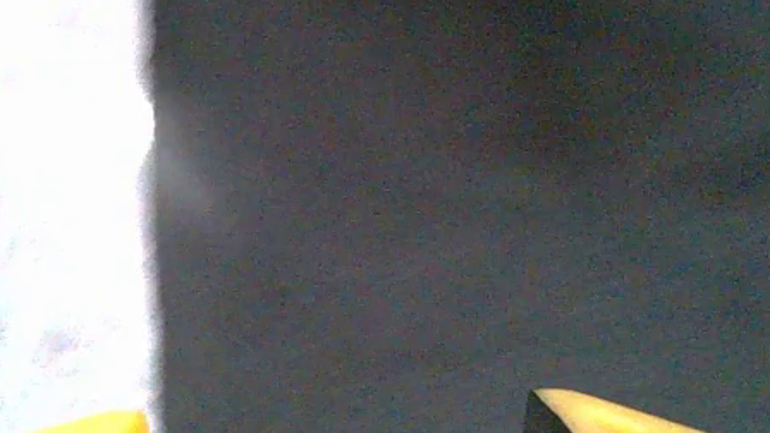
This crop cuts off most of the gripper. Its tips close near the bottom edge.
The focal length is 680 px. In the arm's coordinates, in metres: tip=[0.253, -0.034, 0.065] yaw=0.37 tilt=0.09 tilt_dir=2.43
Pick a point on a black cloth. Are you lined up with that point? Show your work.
Black cloth: pixel (516, 59)
Where the gripper would land: (348, 247)
Gap right in the picture ≈ 0.032 m
Gap up in the picture ≈ 0.040 m
Picture right, in the arm's axes = (cos(yaw), sin(yaw)) = (cos(0.37), sin(0.37)) = (0.932, 0.362)
Picture up, in the arm's axes = (-sin(yaw), cos(yaw)) = (-0.362, 0.932)
Move = gap right × picture right + gap up × picture up = 0.032 × (0.932, 0.362) + 0.040 × (-0.362, 0.932) = (0.015, 0.049) m
Target = tip + move = (0.253, -0.034) + (0.015, 0.049) = (0.268, 0.015) m
Distance to move = √(0.015² + 0.049²) = 0.051 m
Lined up (within 0.02 m)? 0.051 ≥ 0.02, so no
